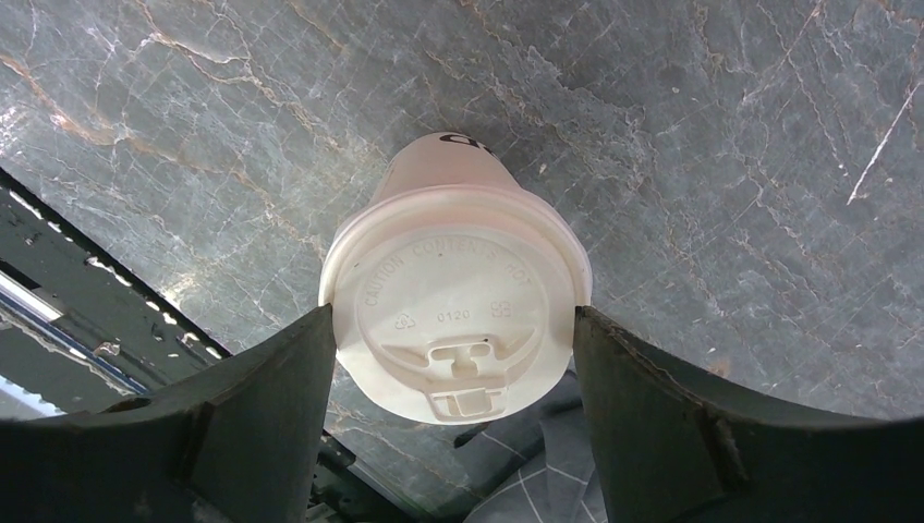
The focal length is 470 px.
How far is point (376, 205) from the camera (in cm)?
13.5
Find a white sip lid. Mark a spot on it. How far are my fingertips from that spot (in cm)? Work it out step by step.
Where the fingertips would meet: at (454, 316), depth ≈ 15.0 cm
White sip lid: at (457, 271), depth ≈ 13.8 cm
Forward = object depth - fingertip depth = 13.8 - 15.0 = -1.2 cm
Right of the fingertips ≈ 0.1 cm
Down from the fingertips ≈ -1.4 cm
Total distance = sqrt(forward^2 + right^2 + down^2) = sqrt((-1.2)^2 + 0.1^2 + (-1.4)^2) = 1.8 cm
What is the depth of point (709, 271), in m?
0.294
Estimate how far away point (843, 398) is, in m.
0.368
